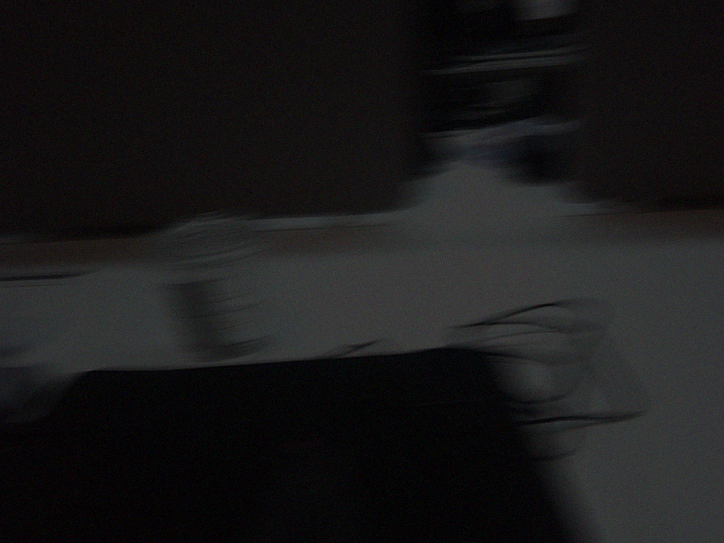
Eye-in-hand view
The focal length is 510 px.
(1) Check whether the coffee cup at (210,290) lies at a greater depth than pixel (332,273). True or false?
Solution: false
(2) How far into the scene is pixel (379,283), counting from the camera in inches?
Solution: 22.8 inches
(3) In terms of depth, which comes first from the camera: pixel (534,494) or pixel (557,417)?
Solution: pixel (534,494)
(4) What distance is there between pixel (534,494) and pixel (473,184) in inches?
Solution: 27.7 inches
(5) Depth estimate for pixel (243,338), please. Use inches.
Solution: 17.5 inches
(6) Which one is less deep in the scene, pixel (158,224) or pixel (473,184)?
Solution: pixel (158,224)
